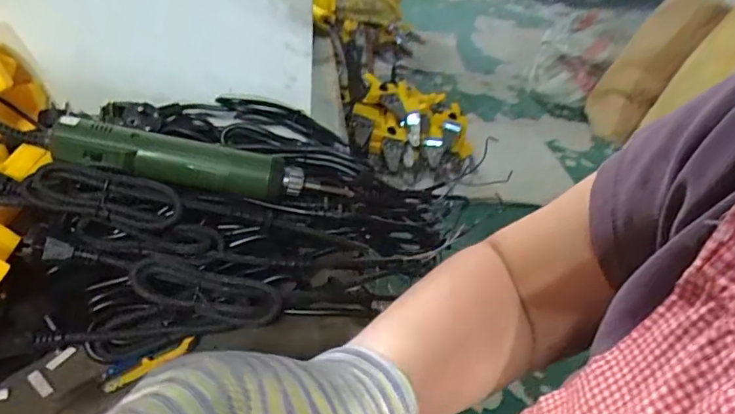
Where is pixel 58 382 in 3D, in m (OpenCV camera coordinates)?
(-0.208, 0.118, 0.350)

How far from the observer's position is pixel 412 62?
1.80 m

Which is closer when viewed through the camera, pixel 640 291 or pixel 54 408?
pixel 640 291

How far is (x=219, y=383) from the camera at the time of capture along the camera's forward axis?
0.477ft

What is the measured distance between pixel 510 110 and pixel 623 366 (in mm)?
1638

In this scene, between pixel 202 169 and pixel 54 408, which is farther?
pixel 202 169

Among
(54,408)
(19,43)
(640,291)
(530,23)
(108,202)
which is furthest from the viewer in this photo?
(530,23)

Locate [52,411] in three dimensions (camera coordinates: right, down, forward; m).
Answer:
(-0.202, 0.131, 0.332)

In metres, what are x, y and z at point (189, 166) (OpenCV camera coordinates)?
(-0.147, -0.034, 0.430)

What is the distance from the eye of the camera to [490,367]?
0.993 ft

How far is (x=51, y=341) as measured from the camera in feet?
1.11

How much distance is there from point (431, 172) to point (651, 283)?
1.46m

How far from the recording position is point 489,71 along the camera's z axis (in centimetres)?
187.1

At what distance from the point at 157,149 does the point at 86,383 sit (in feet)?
0.60

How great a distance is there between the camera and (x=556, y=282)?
309 millimetres

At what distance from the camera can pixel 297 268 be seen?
420 mm

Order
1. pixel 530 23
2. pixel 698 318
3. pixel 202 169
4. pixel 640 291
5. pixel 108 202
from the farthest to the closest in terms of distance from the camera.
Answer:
1. pixel 530 23
2. pixel 202 169
3. pixel 108 202
4. pixel 640 291
5. pixel 698 318

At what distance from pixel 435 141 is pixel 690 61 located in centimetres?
77.3

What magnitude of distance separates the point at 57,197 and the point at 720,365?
390mm

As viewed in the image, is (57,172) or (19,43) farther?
(19,43)

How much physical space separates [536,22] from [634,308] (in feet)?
5.89

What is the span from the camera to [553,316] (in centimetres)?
32.1

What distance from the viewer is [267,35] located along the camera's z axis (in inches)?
19.67
